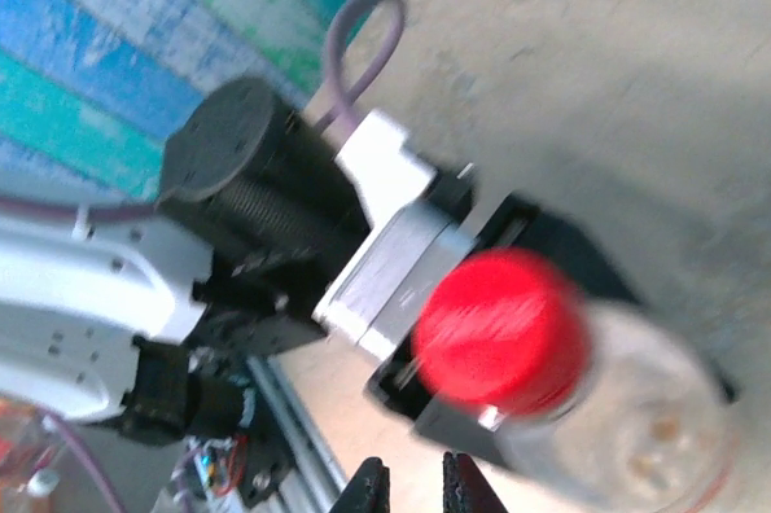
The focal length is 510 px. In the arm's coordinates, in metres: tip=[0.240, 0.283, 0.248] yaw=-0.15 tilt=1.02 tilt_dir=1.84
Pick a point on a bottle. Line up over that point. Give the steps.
Bottle: at (629, 441)
Spot straight below the gripper: (544, 495)
Error right in the picture ≈ 0.025 m
Error up in the picture ≈ 0.013 m
Picture right, in the arm's axes = (cos(yaw), sin(yaw)) = (cos(-0.15), sin(-0.15)) = (0.989, -0.149)
Picture up, in the arm's axes = (-sin(yaw), cos(yaw)) = (0.149, 0.989)
Move = error right × picture right + error up × picture up = 0.025 × (0.989, -0.149) + 0.013 × (0.149, 0.989) = (0.027, 0.009) m
New position = tip + move = (0.240, 0.283) + (0.027, 0.009) = (0.267, 0.292) m
Distance to move = √(0.027² + 0.009²) = 0.028 m
Already lined up (within 0.02 m)? 0.028 ≥ 0.02, so no
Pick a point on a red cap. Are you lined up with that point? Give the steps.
Red cap: at (502, 330)
Spot straight below the gripper: (544, 495)
Error right in the picture ≈ 0.023 m (measured parallel to the ground, though from here the point appears left of the landing spot)
Error up in the picture ≈ 0.024 m
Picture right, in the arm's axes = (cos(yaw), sin(yaw)) = (cos(-0.15), sin(-0.15)) = (0.989, -0.149)
Picture up, in the arm's axes = (-sin(yaw), cos(yaw)) = (0.149, 0.989)
Move = error right × picture right + error up × picture up = 0.023 × (0.989, -0.149) + 0.024 × (0.149, 0.989) = (0.026, 0.020) m
New position = tip + move = (0.240, 0.283) + (0.026, 0.020) = (0.266, 0.303) m
Distance to move = √(0.026² + 0.020²) = 0.033 m
Lined up (within 0.02 m)? 0.033 ≥ 0.02, so no
